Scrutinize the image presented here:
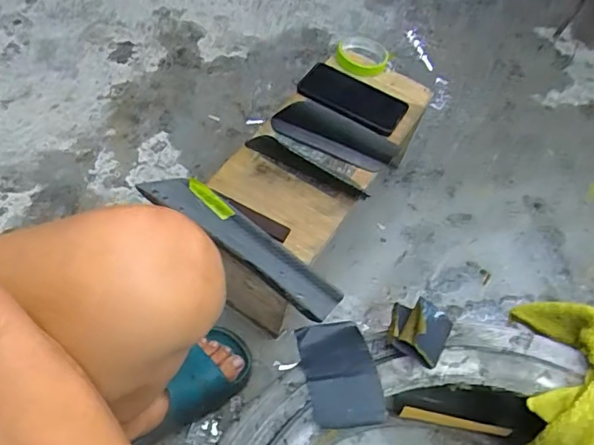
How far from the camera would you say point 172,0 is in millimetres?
1171

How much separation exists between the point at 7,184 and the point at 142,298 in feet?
2.325

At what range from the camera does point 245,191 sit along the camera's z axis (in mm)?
679

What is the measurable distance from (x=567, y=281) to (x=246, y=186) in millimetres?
568

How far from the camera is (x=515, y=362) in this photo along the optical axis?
533mm

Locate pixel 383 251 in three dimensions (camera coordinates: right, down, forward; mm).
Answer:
(146, 49, 866)

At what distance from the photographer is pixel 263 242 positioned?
24.27 inches

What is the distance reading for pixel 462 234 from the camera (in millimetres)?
890

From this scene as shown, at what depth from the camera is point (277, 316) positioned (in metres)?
0.711

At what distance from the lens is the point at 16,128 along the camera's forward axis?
914 mm

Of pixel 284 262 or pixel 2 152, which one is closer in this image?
pixel 284 262

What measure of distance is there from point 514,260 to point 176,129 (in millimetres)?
647

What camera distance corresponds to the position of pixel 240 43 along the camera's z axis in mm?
1101

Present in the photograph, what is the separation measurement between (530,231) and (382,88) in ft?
1.231

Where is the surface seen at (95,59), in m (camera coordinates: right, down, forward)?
(-0.419, -0.339, 1.042)

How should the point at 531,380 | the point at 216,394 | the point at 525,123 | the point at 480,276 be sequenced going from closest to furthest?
the point at 531,380 → the point at 216,394 → the point at 480,276 → the point at 525,123

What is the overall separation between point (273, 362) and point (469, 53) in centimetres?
81.6

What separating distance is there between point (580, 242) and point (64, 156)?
0.915 metres

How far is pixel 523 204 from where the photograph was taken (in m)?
0.944

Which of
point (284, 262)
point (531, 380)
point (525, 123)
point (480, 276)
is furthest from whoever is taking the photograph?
point (525, 123)

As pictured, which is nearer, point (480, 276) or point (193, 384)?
point (193, 384)

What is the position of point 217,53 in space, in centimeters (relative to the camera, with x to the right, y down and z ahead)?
(-17.1, -36.3, 108.5)

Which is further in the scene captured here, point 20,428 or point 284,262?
point 284,262
